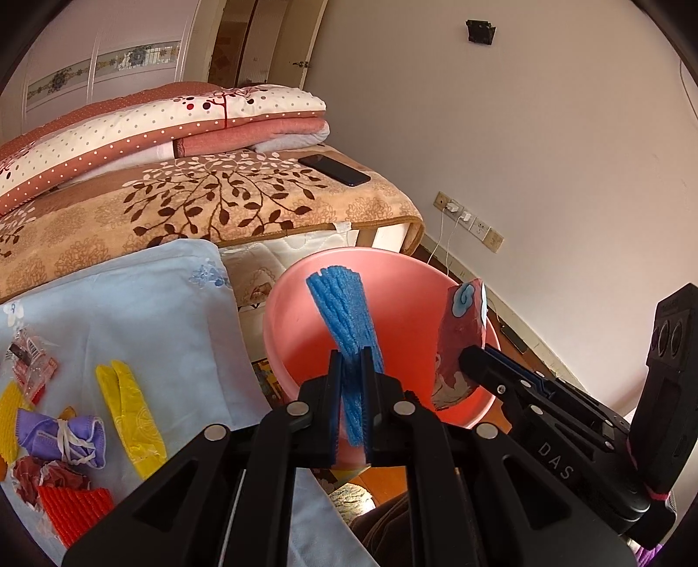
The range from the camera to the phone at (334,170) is 52 cm.
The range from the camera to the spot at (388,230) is 54 cm.
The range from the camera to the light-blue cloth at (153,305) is 21 cm.
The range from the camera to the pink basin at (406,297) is 33 cm.
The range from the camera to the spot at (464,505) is 4 cm.
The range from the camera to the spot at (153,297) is 21 cm.
